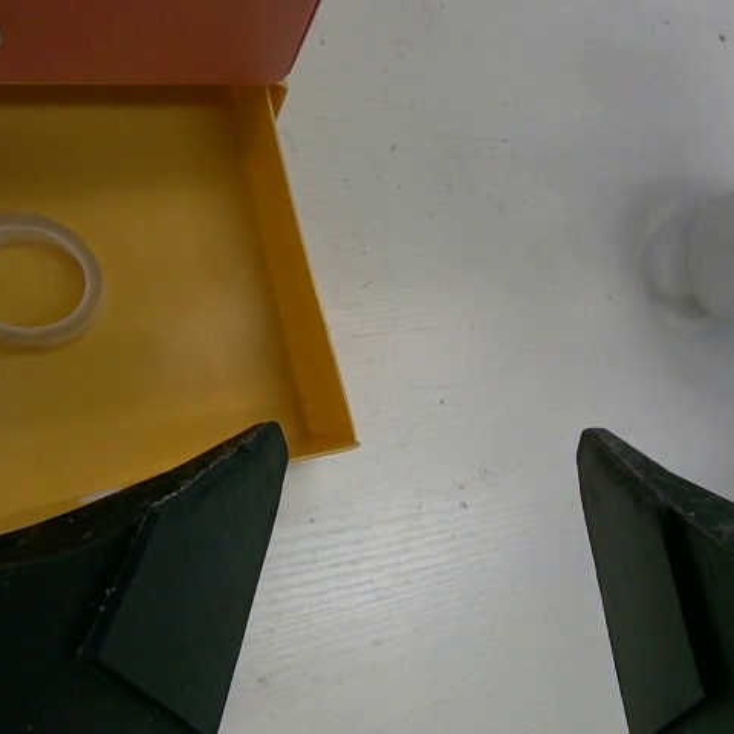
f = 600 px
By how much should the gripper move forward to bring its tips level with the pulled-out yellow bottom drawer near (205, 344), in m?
Around 0.097m.
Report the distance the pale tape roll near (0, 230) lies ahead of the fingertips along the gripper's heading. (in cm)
Around 11.0cm.
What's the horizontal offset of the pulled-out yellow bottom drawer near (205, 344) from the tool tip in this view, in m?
0.105m left.
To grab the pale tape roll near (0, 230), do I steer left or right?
Left.
